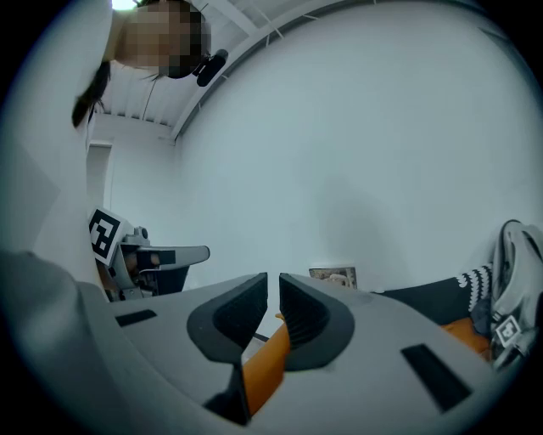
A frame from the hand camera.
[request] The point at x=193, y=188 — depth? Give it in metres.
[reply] 1.37
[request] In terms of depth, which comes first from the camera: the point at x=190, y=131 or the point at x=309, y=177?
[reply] point at x=309, y=177
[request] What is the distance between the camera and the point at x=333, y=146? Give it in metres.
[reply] 0.53
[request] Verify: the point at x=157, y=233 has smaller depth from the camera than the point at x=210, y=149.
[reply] no
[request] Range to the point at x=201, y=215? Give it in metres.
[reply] 1.26
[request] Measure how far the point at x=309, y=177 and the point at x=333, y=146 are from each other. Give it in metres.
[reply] 0.19
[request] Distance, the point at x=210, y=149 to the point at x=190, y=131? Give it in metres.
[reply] 0.91
